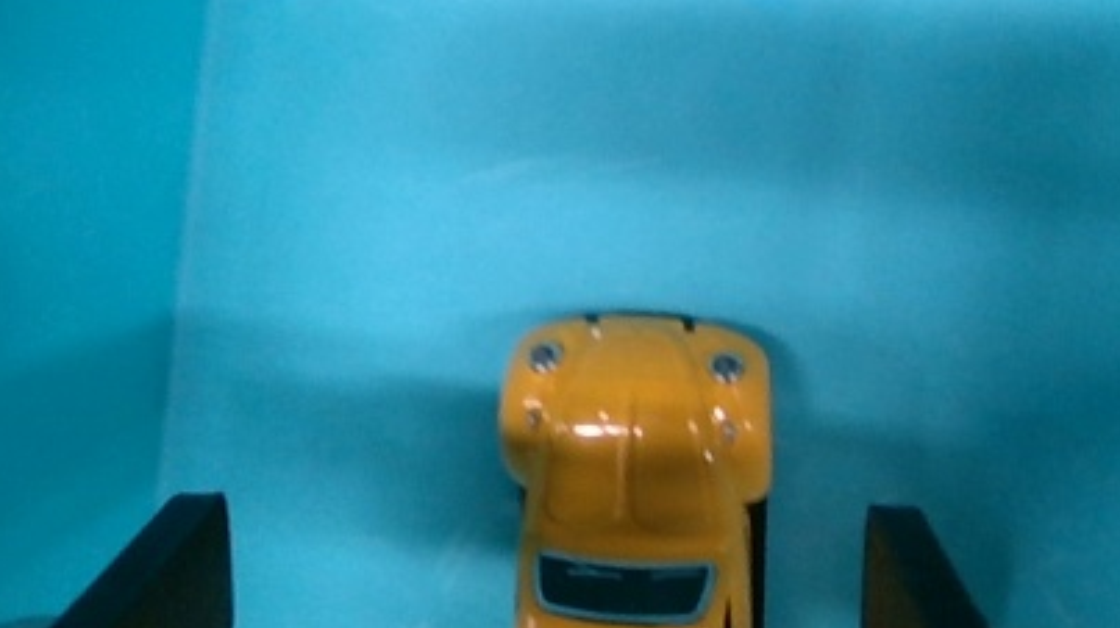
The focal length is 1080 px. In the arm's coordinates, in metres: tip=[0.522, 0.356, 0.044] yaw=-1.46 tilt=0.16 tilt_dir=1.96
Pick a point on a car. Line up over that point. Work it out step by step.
Car: at (632, 596)
Spot straight below the gripper: (575, 506)
Offset right in the image ≈ 0.011 m
Offset up in the image ≈ -0.013 m
Image right, in the arm's axes = (cos(yaw), sin(yaw)) = (cos(-1.46), sin(-1.46)) = (0.111, -0.994)
Image up, in the arm's axes = (-sin(yaw), cos(yaw)) = (0.994, 0.111)
Move = offset right × image right + offset up × image up = 0.011 × (0.111, -0.994) + (-0.013) × (0.994, 0.111) = (-0.012, -0.012) m
Goal = tip + move = (0.522, 0.356) + (-0.012, -0.012) = (0.510, 0.344) m
Length of the move = √((-0.012)² + (-0.012)²) = 0.017 m
Lined up already (within 0.02 m)? 0.017 < 0.02, so yes
